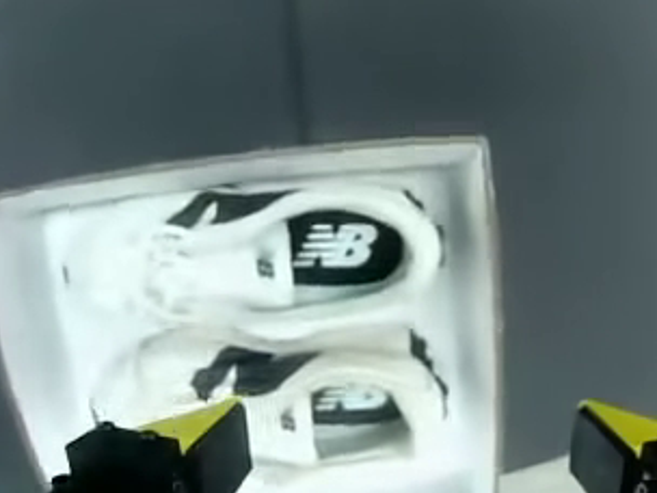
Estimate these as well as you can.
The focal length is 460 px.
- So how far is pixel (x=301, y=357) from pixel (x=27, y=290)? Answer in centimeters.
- ~24.5 cm
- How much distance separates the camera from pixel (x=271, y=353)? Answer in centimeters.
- ~33.3 cm
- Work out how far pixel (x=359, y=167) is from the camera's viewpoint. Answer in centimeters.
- ~27.6 cm
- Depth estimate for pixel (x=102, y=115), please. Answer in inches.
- ~14.3 in
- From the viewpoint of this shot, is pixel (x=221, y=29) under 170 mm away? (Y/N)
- N
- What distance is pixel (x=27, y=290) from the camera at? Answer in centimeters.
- ~32.9 cm
